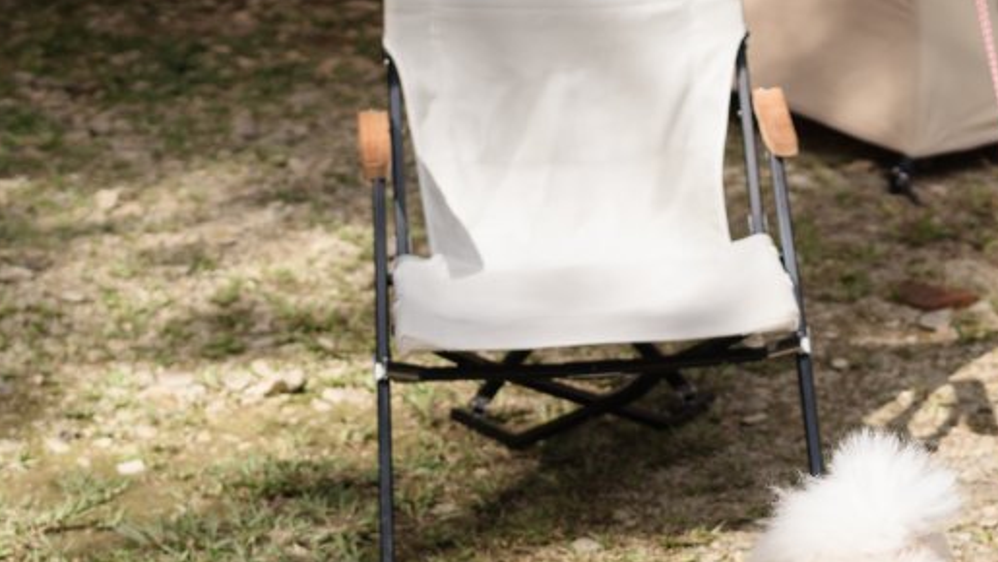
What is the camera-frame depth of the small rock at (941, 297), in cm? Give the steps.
Opposite edges: (891, 290), (979, 300)
Actual span across the view ~ 19.7 cm
Apparent span = sqrt((979 - 891)**2 + (300 - 290)**2) = 89 px
Focal length ~ 2030 px
Depth = focal length * actual span / apparent span = 2030 * 19.7 / 89 = 449.3 cm
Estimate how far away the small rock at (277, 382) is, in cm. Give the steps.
Opposite edges: (247, 390), (307, 379)
Actual span across the view ~ 12.2 cm
Apparent span = sqrt((307 - 247)**2 + (390 - 379)**2) = 61 px
Depth = focal length * actual span / apparent span = 2030 * 12.2 / 61 = 406.0 cm
